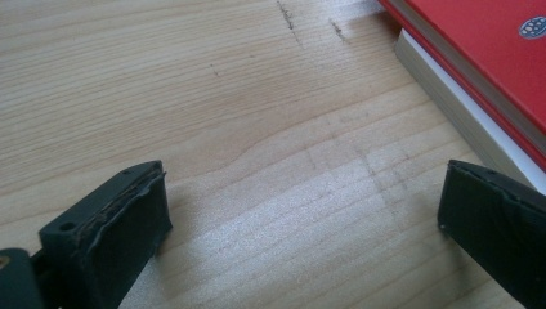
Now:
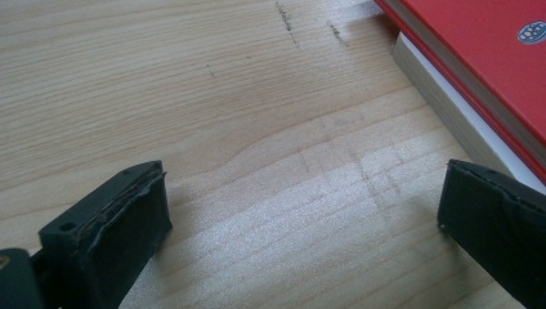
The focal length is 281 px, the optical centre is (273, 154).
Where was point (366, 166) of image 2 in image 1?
[372, 162]
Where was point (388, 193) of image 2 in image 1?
[395, 189]
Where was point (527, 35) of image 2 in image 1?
[528, 30]
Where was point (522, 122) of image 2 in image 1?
[526, 116]
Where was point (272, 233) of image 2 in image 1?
[281, 230]
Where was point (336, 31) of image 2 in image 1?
[338, 29]
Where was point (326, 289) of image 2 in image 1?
[337, 284]
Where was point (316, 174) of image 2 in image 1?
[323, 171]
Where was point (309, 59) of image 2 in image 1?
[312, 57]
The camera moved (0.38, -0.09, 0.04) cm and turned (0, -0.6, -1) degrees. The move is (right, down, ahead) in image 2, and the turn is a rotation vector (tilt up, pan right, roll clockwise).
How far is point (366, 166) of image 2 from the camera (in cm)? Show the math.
Match in image 1: (372, 162)
Lens distortion: small
Without the rotation = (372, 162) rotated by (0, 0.6, 1) degrees = (375, 164)
Disparity in x = 375 - 366 = 9 px, too small to triangulate
Depth: about 10.5 cm
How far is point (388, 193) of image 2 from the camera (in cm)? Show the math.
Match in image 1: (395, 189)
Lens distortion: small
Without the rotation = (395, 189) rotated by (0, 0.6, 1) degrees = (398, 191)
Disparity in x = 398 - 388 = 10 px
Pixels from centre = 398 - 273 = 125 px
Depth = (focal length * move right - pixels from centre * move ahead) / disparity = (281 * 0.38 - 125 * 0.04) / 10 = (106.78 - 5) / 10 = 101.78 / 10 = 10.2 cm
